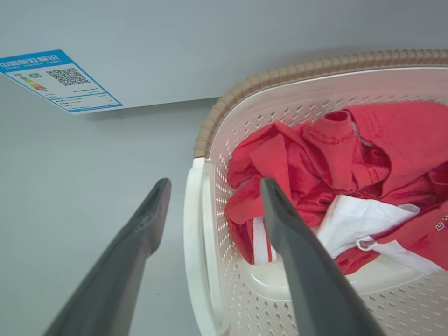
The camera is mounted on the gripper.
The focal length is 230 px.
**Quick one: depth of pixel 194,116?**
Around 30.1 centimetres.

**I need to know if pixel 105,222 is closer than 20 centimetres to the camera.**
no

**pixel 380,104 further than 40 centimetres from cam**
no

